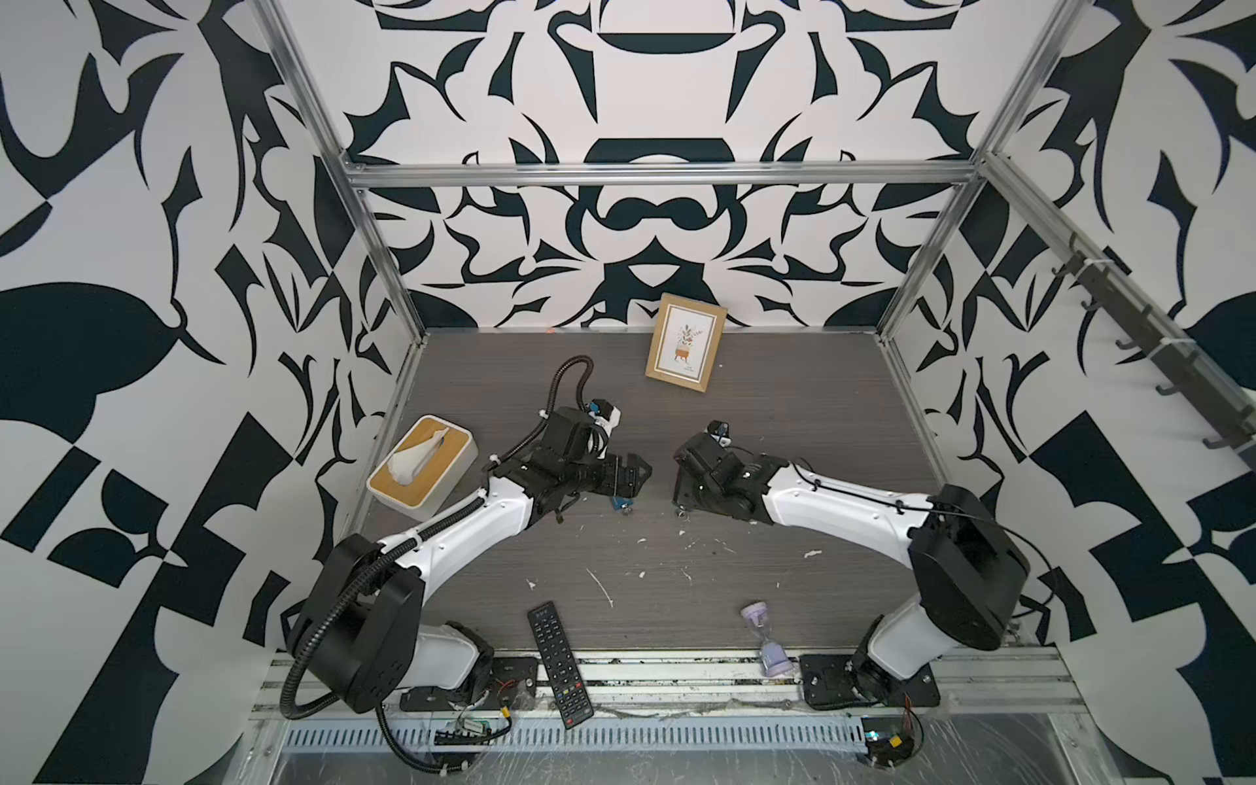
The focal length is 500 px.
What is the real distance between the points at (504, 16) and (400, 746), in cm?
109.2
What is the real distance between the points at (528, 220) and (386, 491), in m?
0.607
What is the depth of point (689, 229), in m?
1.077
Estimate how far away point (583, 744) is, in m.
0.711
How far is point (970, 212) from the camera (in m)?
1.003
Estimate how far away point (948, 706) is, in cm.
73.2
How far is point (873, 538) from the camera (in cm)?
51.8
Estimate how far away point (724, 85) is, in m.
0.844
